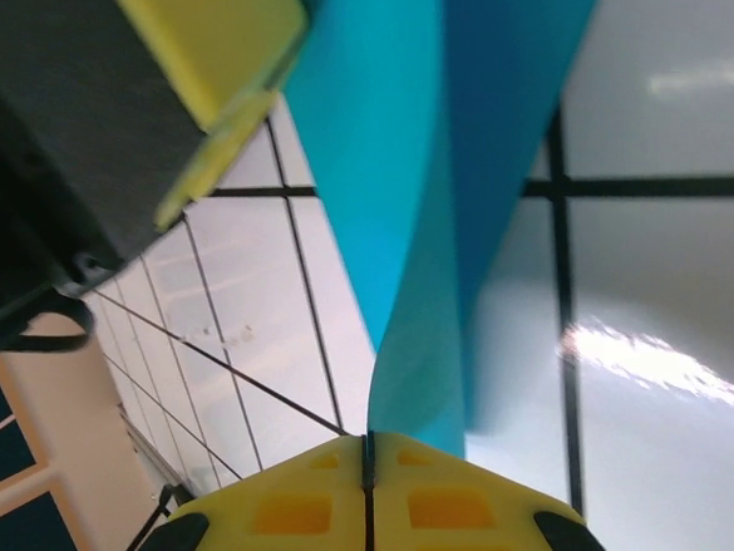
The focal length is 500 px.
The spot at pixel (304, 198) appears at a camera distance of 6.5 inches.
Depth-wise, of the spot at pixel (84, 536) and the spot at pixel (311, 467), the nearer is the spot at pixel (311, 467).
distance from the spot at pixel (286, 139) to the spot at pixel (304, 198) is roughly 0.8 inches
